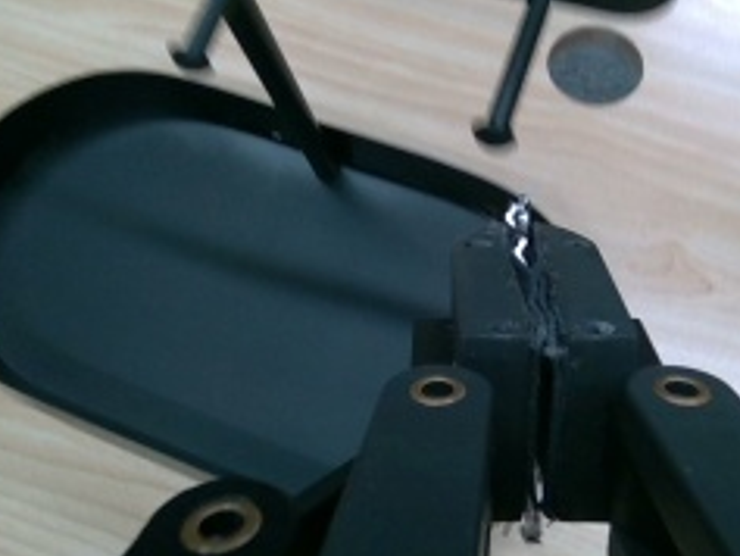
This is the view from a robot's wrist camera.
the spot at pixel (638, 23) distance from viewpoint ... 0.34 m
more distant: the spot at pixel (64, 335) or the slanted black post at (263, 39) ... the spot at pixel (64, 335)
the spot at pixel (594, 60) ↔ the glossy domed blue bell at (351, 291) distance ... no glossy domed blue bell in view
black oval tray position in the image ... (35, 388)
